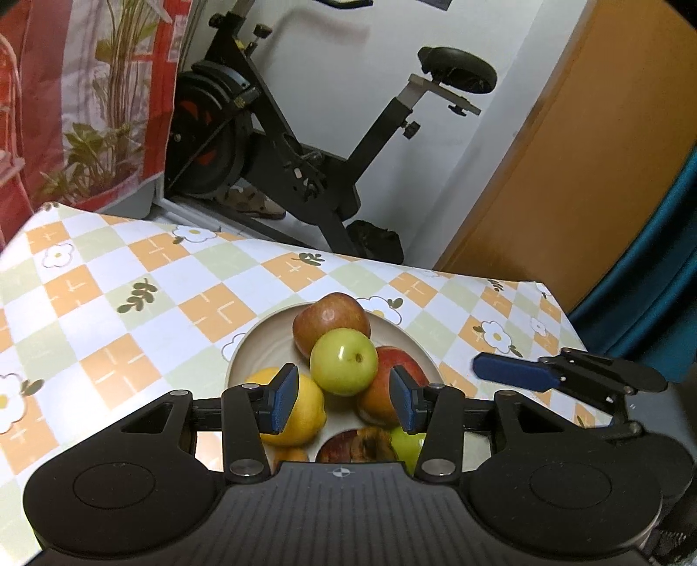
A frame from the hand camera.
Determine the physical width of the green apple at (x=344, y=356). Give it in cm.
4.6
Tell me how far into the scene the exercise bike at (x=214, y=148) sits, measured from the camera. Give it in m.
0.917
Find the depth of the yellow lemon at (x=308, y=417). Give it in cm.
19.8
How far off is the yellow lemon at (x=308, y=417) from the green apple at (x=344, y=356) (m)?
0.046
